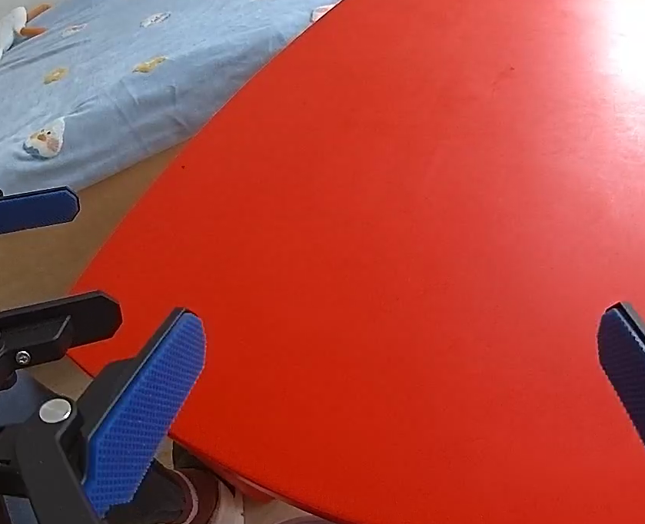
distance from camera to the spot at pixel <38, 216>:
215 millimetres
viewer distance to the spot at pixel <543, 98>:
395 millimetres
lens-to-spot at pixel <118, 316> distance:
154 millimetres
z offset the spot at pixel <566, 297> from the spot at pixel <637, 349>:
184 millimetres
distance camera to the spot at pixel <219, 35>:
782 millimetres
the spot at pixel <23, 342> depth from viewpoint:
129 millimetres
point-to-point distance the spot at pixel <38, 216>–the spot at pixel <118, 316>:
106 millimetres
